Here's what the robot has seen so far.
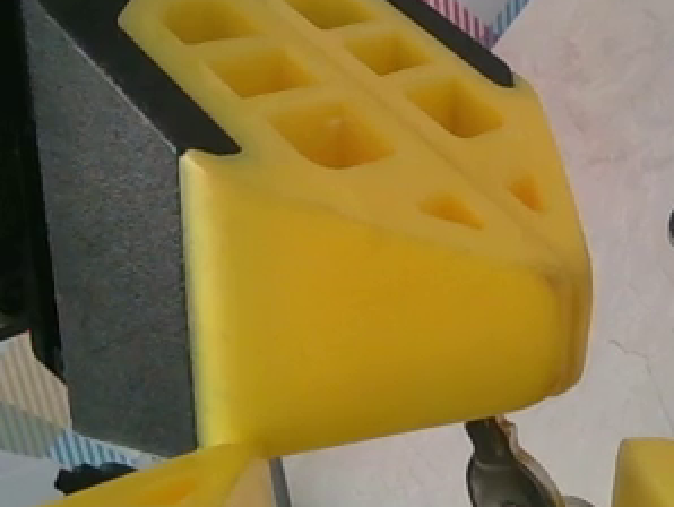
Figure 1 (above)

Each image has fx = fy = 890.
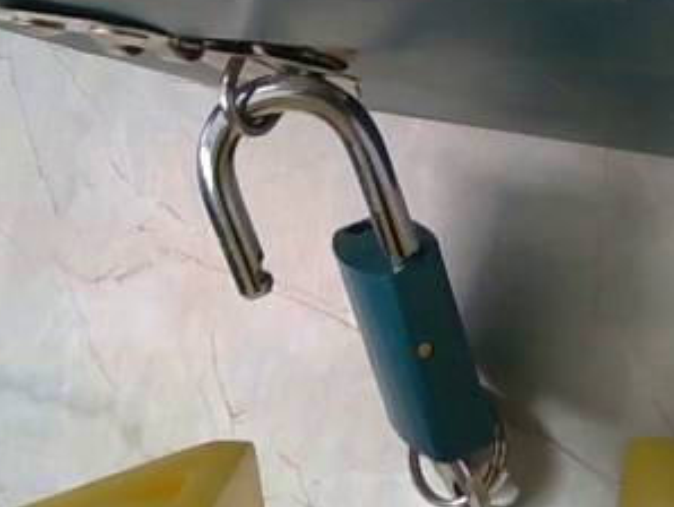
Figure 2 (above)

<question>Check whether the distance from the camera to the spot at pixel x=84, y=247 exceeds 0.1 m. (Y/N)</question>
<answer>Y</answer>
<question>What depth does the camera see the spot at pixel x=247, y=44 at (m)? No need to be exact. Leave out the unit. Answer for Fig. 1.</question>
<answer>0.10</answer>
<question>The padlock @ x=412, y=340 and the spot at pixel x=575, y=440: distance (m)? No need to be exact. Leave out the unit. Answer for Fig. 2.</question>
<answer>0.03</answer>
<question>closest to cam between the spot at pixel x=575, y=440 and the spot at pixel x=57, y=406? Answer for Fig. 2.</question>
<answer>spot at pixel x=575, y=440</answer>
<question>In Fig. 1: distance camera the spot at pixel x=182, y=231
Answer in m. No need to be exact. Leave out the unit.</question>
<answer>0.09</answer>
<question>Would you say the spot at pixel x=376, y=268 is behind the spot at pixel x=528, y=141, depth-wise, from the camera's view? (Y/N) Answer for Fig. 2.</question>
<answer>N</answer>
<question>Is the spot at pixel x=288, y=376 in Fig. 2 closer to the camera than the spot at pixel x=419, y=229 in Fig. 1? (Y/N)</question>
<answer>N</answer>
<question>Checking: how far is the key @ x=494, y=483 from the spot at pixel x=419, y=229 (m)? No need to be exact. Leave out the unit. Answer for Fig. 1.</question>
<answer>0.03</answer>
